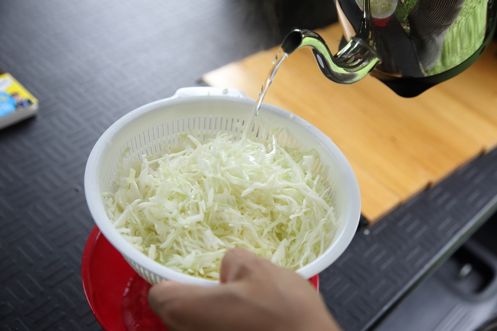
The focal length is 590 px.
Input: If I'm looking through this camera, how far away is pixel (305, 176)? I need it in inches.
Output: Roughly 21.1 inches.
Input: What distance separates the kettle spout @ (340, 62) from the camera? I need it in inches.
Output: Roughly 19.2 inches.
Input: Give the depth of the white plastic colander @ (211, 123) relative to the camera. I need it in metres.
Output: Around 0.553 metres.
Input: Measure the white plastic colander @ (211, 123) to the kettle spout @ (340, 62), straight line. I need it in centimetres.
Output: 13.6 centimetres
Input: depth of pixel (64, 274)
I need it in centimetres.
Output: It's roughly 54.1 centimetres from the lens.
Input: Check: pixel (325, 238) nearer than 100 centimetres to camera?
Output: yes
